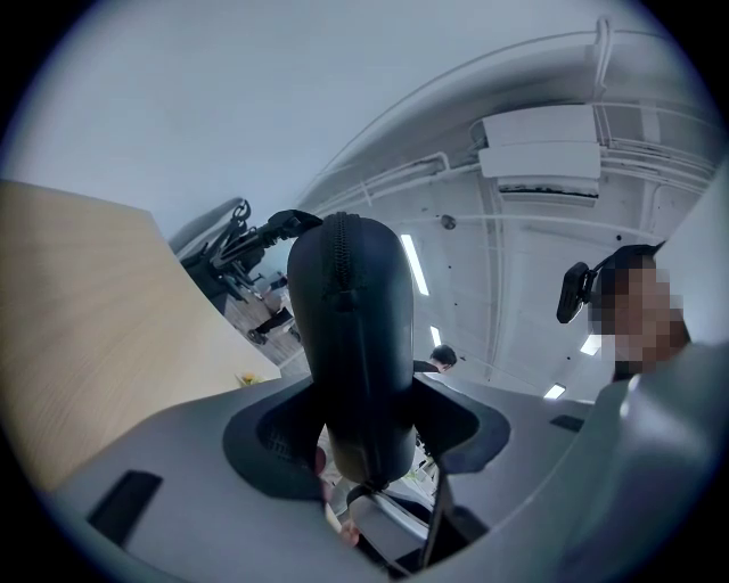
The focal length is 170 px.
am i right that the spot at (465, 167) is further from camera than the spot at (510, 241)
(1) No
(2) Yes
1
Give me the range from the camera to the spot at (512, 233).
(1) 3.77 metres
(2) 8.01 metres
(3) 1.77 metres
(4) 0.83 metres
3
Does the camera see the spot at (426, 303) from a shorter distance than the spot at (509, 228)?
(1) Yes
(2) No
2
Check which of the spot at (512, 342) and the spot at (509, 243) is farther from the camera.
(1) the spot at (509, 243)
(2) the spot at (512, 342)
2
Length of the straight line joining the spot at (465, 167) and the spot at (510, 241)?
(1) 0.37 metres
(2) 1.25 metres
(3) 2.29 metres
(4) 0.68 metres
2
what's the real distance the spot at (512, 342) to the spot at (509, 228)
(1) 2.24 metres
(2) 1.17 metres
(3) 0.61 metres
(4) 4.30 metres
1
